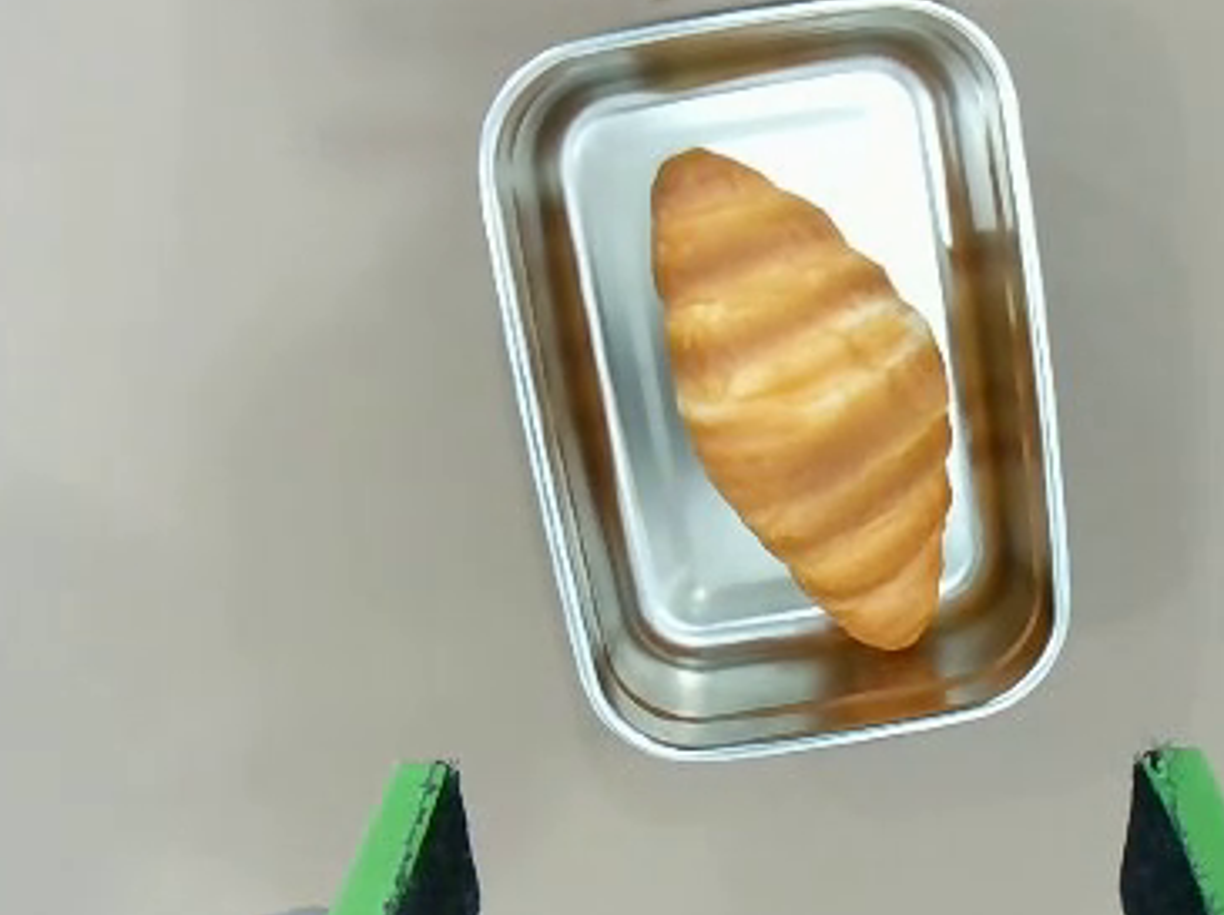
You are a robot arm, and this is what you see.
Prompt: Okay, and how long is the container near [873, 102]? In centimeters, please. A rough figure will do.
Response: I'd say 20 centimeters.

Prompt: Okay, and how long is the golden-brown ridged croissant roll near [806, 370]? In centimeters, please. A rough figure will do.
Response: I'd say 12 centimeters.

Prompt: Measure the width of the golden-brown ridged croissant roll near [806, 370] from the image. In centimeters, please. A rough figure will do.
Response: 7 centimeters or so.

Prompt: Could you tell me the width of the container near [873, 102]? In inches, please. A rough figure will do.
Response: roughly 5 inches

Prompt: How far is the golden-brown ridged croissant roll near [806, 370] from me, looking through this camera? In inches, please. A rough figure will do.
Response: It's roughly 12 inches from the lens.

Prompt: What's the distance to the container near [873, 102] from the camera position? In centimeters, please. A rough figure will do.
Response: Around 32 centimeters.

